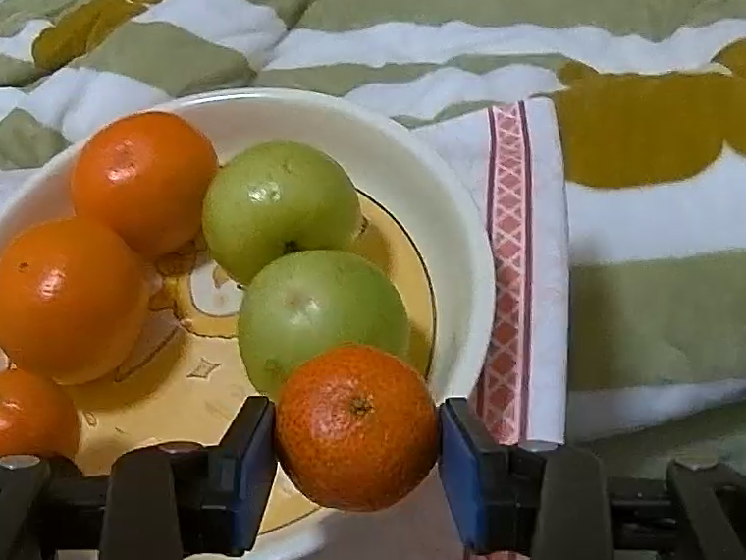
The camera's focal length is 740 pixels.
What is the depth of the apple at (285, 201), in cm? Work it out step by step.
True size: about 5.2 cm
Opposite edges: (204, 232), (349, 178)
Apparent size = sqrt((349 - 204)^2 + (232 - 178)^2) = 155 px
Depth = focal length * true size / apparent size = 740 * 5.2 / 155 = 24.8 cm
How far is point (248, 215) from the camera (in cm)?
23.7
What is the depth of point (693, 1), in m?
0.627
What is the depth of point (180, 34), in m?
0.650
